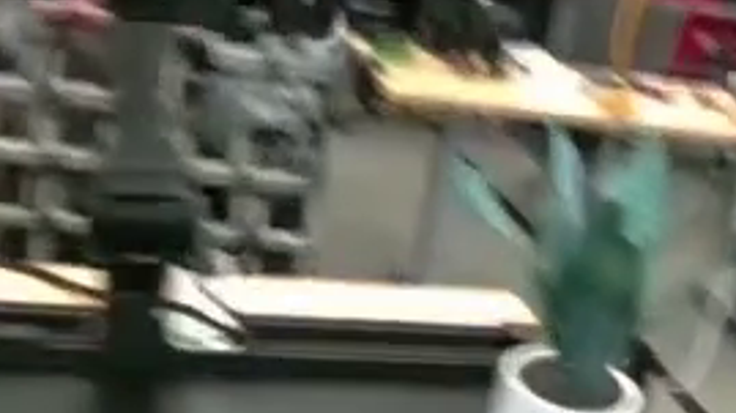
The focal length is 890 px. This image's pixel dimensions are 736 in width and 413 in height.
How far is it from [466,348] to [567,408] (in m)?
0.18

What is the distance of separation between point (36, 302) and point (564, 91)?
1904 millimetres

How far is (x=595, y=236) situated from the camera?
0.50 metres

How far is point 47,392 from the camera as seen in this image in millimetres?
615

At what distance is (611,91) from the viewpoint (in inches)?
97.65

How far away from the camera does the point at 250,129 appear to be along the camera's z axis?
218.7 cm

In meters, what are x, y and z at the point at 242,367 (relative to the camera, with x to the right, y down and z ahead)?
(-0.097, 0.126, 0.680)

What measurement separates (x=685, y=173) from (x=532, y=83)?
239.9 cm

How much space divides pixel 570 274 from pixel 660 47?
3.66m

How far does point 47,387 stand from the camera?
24.51 inches

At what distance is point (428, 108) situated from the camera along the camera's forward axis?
7.000 feet

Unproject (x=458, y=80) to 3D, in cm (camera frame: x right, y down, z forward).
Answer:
(23.1, -31.5, 230.8)

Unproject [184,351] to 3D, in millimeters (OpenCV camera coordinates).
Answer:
(-140, 111, 670)

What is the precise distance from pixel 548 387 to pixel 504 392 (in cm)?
3.1

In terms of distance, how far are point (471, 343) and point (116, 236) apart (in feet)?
1.02

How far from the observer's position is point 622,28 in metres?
3.93

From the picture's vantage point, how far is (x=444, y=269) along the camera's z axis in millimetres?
2700

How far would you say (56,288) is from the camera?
0.74 metres
